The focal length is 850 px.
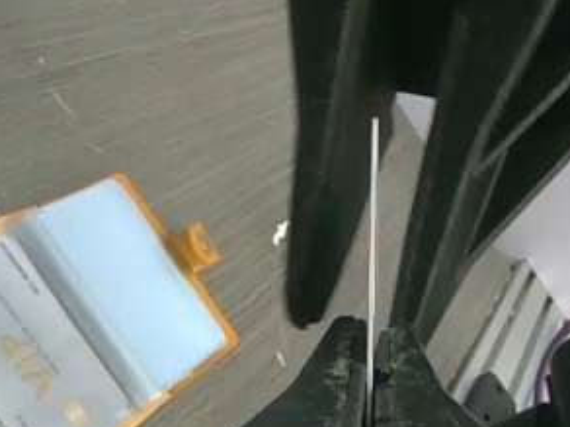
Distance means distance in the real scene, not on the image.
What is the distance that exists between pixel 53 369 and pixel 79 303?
0.111ft

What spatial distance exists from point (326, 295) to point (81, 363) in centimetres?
19.7

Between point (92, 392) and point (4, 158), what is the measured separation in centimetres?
11.5

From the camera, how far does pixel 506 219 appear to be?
0.623ft

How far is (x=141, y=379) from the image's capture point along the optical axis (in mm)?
361

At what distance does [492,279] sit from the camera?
70.9 centimetres

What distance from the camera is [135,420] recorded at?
353mm

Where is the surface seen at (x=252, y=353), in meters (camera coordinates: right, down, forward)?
(-0.015, 0.073, 0.437)

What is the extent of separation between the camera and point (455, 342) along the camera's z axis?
60.4 cm

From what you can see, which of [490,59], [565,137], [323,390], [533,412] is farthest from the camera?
[533,412]

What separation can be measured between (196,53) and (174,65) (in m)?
0.029

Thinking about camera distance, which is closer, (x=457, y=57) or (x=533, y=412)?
(x=457, y=57)

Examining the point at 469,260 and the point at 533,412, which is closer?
the point at 469,260

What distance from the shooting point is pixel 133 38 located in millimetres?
506

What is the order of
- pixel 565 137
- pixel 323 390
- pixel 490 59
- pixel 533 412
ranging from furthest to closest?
pixel 533 412 > pixel 565 137 > pixel 490 59 > pixel 323 390

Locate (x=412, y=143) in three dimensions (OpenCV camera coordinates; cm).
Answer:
(10.6, -5.7, 68.6)

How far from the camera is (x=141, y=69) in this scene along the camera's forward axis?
495 mm

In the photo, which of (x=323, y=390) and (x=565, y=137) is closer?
(x=323, y=390)

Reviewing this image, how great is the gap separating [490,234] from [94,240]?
0.762 ft

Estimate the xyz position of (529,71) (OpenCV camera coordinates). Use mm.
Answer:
(50, -29, 167)

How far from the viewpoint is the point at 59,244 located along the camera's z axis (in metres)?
0.363

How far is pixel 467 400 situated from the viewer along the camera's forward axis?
574 millimetres

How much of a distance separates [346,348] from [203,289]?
29.9cm
